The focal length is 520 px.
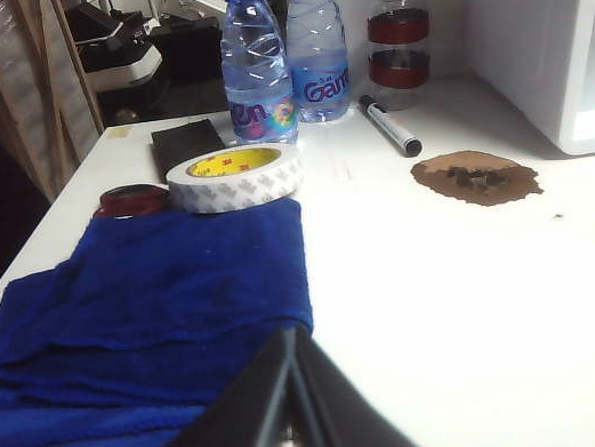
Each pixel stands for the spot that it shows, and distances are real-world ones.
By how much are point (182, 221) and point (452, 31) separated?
1.387 feet

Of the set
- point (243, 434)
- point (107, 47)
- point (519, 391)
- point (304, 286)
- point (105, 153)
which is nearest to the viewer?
point (243, 434)

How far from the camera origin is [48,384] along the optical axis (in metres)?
0.305

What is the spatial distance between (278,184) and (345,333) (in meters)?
0.143

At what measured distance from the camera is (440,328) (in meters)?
0.307

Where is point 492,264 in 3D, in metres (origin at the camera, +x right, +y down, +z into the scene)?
(0.127, 0.027, 0.341)

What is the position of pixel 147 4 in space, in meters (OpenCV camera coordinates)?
(-1.053, -1.545, 3.623)

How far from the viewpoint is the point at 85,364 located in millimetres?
311

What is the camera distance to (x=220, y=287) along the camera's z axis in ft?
1.119

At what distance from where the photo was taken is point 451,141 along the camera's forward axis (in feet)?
1.630

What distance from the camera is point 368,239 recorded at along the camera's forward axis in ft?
1.259

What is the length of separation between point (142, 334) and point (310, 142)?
0.932 feet

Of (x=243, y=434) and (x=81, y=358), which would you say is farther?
(x=81, y=358)

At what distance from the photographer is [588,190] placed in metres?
0.388

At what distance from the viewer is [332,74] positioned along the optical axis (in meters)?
0.557

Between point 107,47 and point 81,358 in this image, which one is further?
point 107,47

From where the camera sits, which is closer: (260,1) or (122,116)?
(260,1)

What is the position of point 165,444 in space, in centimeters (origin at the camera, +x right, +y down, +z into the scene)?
(-6.9, 11.4, 27.1)

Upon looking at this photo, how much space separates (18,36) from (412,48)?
1746 mm

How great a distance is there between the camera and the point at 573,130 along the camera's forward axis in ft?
1.402

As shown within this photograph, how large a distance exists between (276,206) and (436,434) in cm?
20.5

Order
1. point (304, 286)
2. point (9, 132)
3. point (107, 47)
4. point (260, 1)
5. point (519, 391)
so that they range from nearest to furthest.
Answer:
1. point (519, 391)
2. point (304, 286)
3. point (260, 1)
4. point (9, 132)
5. point (107, 47)

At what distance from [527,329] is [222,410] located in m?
0.265
